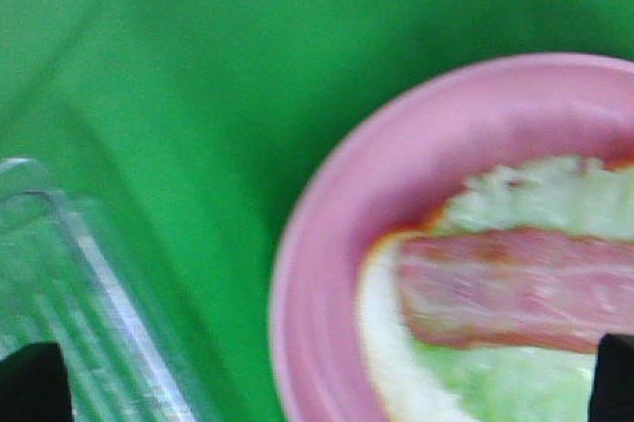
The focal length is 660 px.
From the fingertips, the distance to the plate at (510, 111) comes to 0.157 meters.
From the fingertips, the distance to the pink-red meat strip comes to 0.141 meters.
